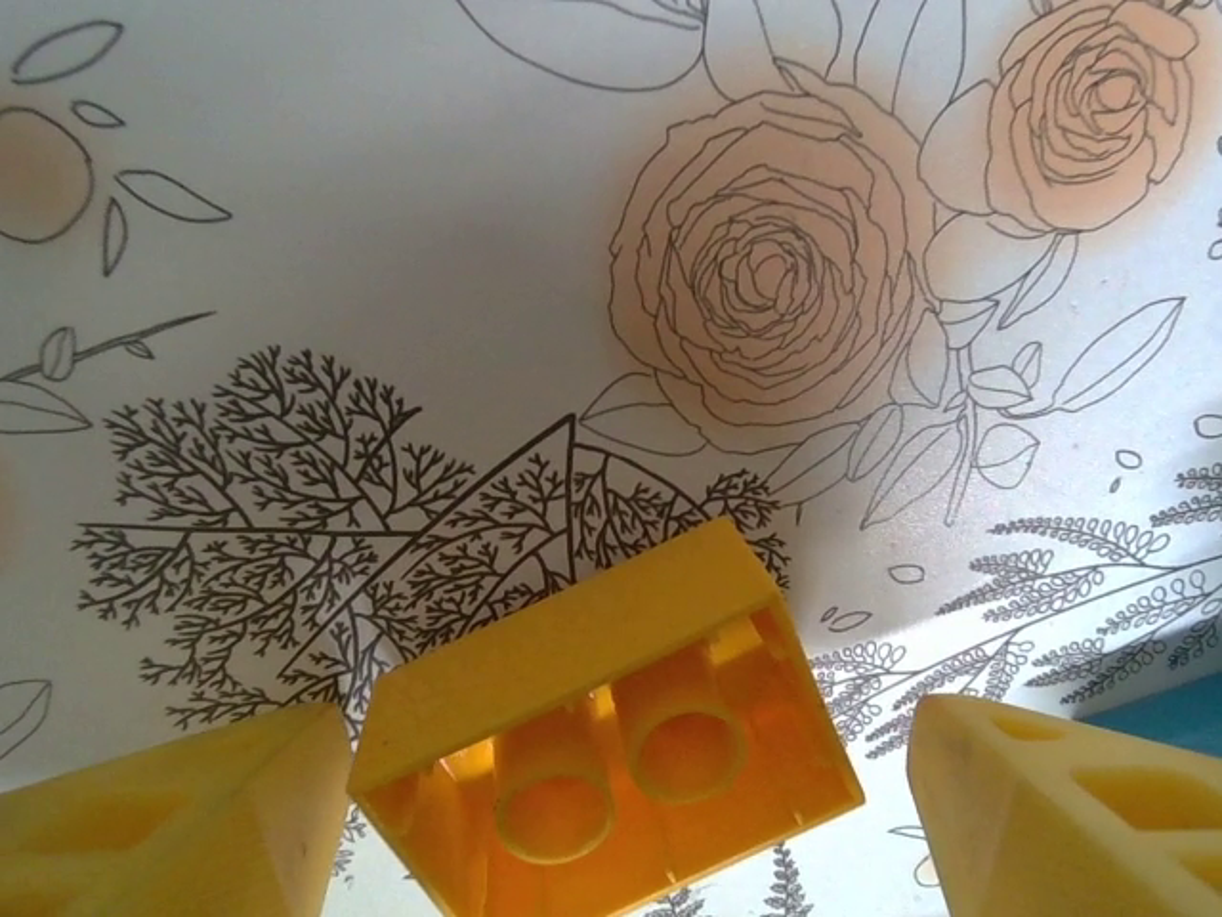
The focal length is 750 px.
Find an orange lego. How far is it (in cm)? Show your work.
Position in the image: (625, 736)
Edges: (390, 841), (805, 655)
Size in the image = sqrt((805 - 390)^2 + (841 - 655)^2) = 455 px
Physical size ≈ 4.7 cm
Depth = focal length * physical size / size in the image = 750 * 4.7 / 455 = 7.7 cm
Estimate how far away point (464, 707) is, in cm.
7.9
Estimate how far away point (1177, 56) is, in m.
0.085
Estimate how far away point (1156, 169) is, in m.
0.089
